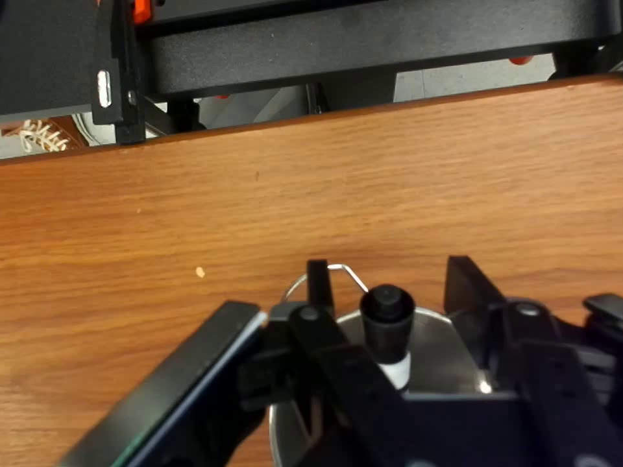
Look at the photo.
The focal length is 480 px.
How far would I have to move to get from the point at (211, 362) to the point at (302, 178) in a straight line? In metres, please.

0.172 metres

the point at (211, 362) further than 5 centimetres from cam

yep

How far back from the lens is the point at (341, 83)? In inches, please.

11.3 inches

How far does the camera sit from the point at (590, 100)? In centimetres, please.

24.1 centimetres

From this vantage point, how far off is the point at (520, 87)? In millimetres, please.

249 millimetres

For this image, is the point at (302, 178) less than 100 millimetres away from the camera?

nope

